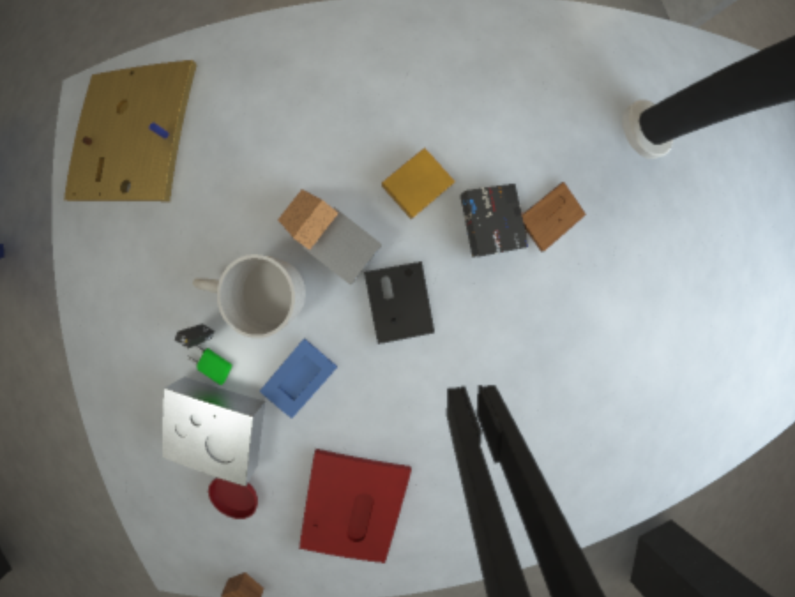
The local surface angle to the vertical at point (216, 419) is 90 deg.
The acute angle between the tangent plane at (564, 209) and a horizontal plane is 6 deg.
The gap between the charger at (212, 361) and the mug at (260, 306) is 6 centimetres.
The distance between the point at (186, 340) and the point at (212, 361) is 6 centimetres.
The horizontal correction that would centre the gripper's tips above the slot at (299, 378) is 15 centimetres.
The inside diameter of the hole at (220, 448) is 4 centimetres.
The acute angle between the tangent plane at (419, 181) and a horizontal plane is 0 deg.
